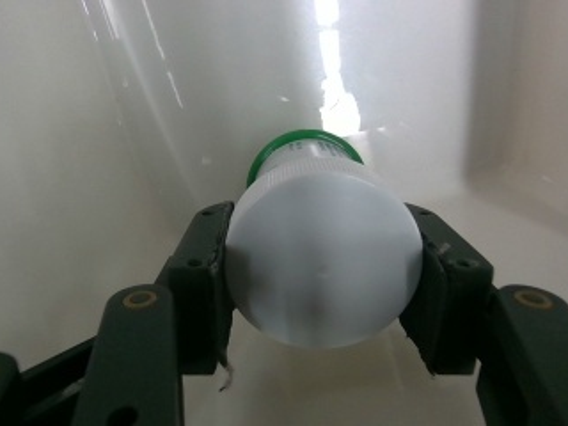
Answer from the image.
> If you measured straight from the spot at pixel (118, 20) to the spot at pixel (279, 295) with a ruler, what would you get? [centimetres] A rough figure will do.
11
> Is the spot at pixel (116, 118) at less than 7 cm from the camera? Answer yes or no.
no
> white bottle visible? Answer yes or no.
yes
